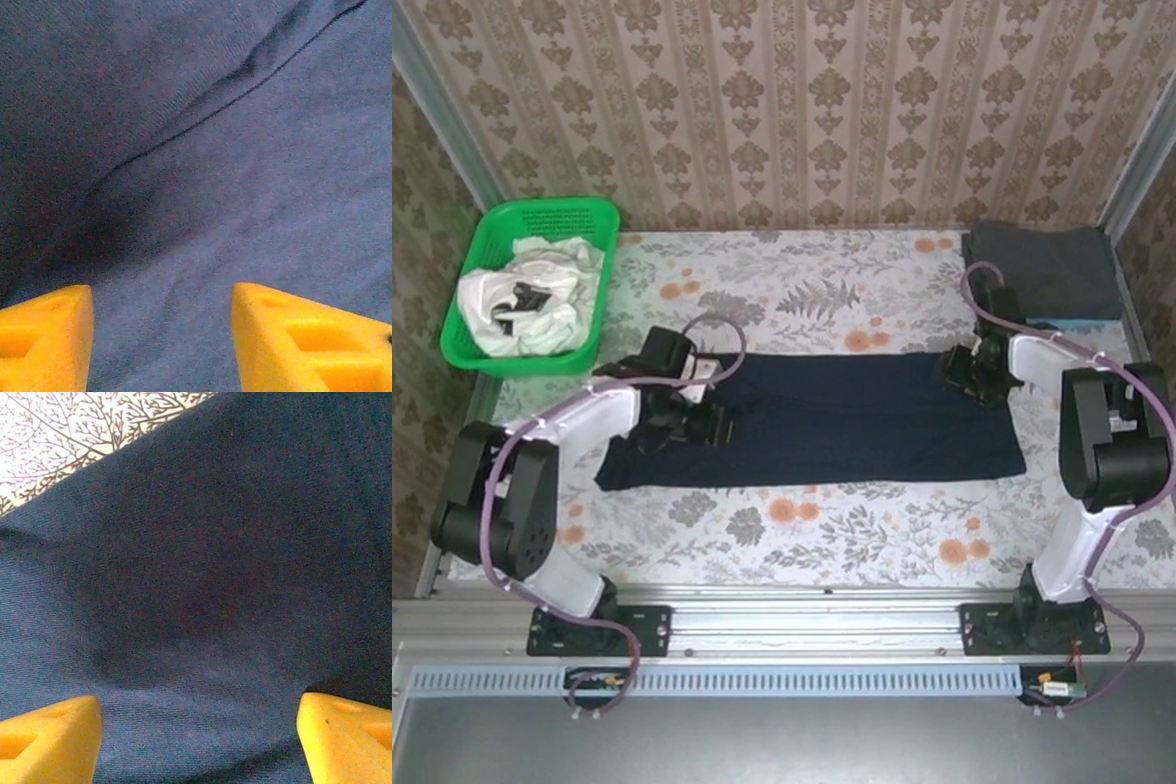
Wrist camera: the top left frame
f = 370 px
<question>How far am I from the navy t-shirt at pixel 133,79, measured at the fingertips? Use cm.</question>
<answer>6.6</answer>
